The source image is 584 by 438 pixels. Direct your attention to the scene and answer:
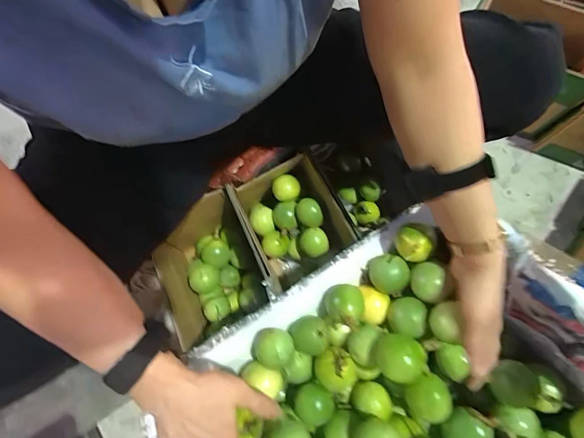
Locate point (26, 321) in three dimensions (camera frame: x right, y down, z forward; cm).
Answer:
(-20.6, 8.0, 26.1)

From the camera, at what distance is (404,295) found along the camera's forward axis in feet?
1.391

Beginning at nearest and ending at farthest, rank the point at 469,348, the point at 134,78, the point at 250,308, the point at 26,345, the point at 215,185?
the point at 134,78
the point at 26,345
the point at 469,348
the point at 215,185
the point at 250,308

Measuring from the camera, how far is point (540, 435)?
359mm

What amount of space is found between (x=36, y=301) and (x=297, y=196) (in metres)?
0.400

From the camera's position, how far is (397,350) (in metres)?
0.356

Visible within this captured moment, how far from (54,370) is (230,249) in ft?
1.070

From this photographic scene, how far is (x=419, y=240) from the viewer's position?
1.316ft

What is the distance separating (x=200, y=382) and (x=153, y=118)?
0.244 metres

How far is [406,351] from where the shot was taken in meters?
0.354

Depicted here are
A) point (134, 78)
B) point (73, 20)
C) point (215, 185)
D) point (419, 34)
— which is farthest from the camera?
point (215, 185)

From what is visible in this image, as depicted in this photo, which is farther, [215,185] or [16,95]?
[215,185]

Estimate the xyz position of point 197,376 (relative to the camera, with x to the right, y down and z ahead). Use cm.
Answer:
(-8.9, 14.8, 31.6)

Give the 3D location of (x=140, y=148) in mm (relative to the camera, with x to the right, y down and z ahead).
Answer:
(-187, -87, 416)

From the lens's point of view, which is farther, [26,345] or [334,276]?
[334,276]

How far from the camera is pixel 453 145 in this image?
0.315 metres

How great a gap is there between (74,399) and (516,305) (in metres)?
0.653

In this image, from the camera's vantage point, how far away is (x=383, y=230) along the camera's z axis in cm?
46.5

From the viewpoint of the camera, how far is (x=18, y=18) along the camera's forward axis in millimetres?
178

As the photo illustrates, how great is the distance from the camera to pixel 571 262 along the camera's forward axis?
0.341 m

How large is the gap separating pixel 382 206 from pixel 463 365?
0.327m

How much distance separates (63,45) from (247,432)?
0.379 m
